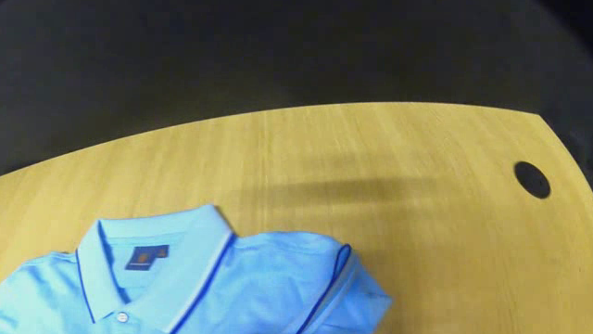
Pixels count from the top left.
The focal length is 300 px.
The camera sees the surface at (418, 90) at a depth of 0.335 meters.
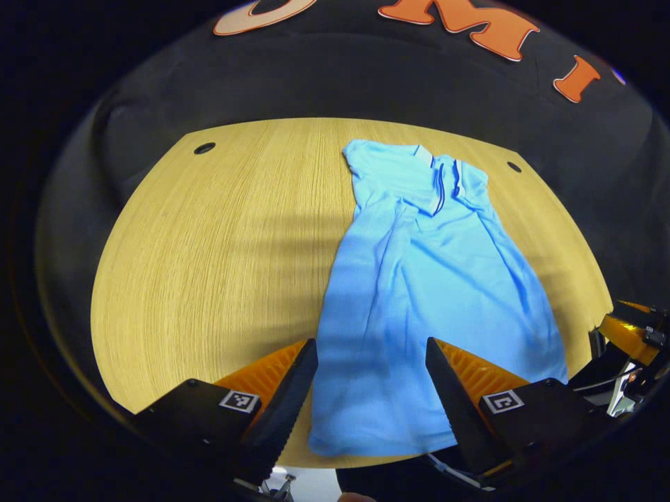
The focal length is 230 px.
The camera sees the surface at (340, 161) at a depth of 0.394 meters.
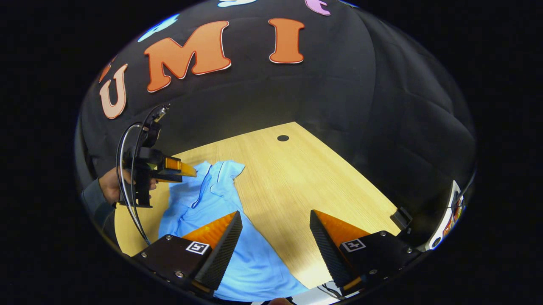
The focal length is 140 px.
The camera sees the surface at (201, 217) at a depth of 0.298 meters.
